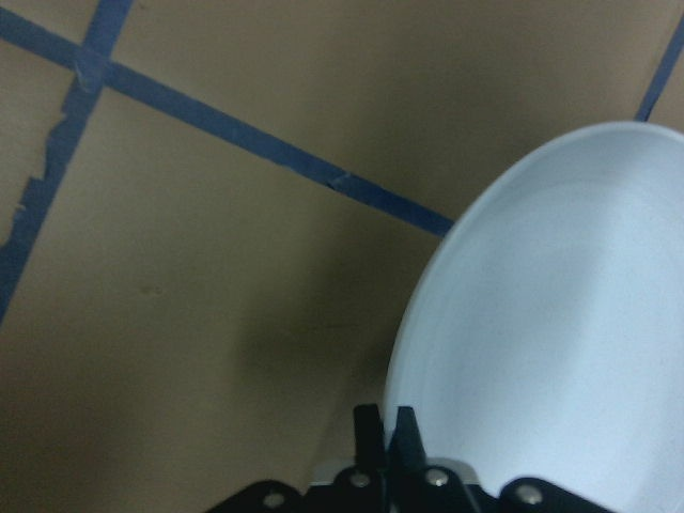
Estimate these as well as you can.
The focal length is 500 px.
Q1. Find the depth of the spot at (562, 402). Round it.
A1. around 21 cm

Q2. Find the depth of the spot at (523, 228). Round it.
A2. around 19 cm

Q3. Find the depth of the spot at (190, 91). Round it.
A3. around 16 cm

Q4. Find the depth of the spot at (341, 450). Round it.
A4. around 20 cm

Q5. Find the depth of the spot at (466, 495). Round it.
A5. around 11 cm

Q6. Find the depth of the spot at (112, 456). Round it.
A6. around 17 cm

